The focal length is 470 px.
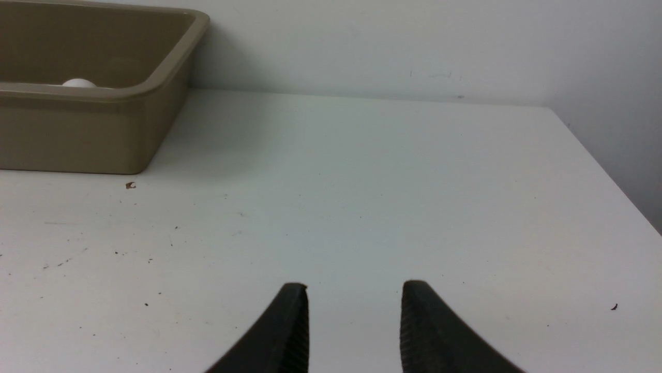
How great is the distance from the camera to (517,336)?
0.308 meters

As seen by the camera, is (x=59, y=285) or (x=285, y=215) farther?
(x=285, y=215)

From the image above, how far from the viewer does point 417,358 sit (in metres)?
0.098

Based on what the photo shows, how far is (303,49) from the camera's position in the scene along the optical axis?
0.556 meters

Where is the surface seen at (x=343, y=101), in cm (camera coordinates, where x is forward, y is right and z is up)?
(57.9, 0.3, 11.5)

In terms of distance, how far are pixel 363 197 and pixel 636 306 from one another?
0.223 meters

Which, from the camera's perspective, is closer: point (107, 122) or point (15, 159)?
point (107, 122)

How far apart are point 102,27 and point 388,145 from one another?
1.109 feet

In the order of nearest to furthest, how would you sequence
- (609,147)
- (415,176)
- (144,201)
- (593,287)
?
(593,287) < (144,201) < (415,176) < (609,147)

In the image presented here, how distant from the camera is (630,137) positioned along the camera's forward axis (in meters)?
0.640

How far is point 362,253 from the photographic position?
36.1 cm

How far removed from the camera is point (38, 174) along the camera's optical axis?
0.410 metres

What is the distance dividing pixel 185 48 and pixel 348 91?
219 mm

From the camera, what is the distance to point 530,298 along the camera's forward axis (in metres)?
0.336

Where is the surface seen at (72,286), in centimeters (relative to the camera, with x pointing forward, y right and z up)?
(31.4, -17.9, -6.1)

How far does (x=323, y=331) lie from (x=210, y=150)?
24.1cm

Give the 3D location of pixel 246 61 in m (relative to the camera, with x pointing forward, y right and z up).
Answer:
(0.563, -0.112, 0.160)

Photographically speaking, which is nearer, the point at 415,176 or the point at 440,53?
the point at 415,176

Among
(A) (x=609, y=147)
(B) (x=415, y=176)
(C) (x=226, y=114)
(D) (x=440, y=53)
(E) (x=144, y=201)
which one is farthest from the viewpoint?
(A) (x=609, y=147)

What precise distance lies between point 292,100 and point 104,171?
234 millimetres

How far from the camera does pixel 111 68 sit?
1.763 feet

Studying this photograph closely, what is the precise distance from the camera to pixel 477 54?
566mm
